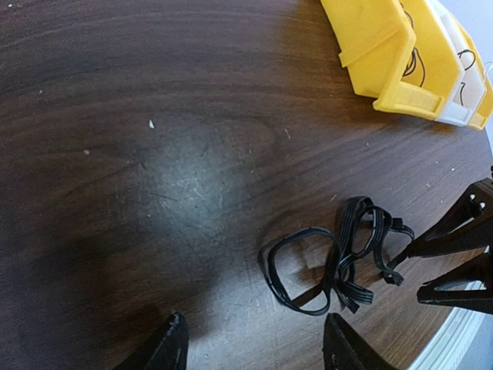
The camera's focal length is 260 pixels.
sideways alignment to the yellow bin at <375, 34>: right: 96mm
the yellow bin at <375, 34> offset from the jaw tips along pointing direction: 141mm
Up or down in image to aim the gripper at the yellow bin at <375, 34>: up
